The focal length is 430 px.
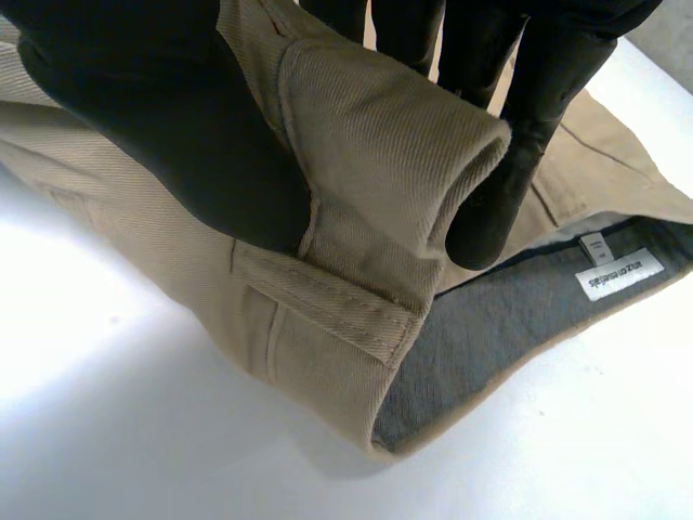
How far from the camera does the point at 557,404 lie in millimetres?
188

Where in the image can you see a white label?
(624, 276)

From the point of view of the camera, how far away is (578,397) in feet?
0.636

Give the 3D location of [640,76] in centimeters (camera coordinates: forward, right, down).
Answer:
(52.6, 37.1, -22.5)

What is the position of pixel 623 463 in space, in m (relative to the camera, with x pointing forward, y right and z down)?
(0.183, 0.122, 0.090)

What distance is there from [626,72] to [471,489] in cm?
56.0

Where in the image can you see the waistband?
(378,161)

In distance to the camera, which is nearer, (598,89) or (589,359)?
(589,359)

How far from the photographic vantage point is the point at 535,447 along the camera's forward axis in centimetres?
17.4

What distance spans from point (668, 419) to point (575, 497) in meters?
0.076

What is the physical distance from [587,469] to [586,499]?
1.2cm

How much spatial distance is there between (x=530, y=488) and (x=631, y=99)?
470mm

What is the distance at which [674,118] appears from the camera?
1.590 feet

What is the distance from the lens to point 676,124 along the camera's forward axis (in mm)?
477

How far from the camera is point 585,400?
194 mm

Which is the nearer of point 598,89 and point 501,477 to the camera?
point 501,477

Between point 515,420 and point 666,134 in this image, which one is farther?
point 666,134

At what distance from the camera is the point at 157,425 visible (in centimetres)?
13.8

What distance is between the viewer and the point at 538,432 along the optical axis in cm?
17.8
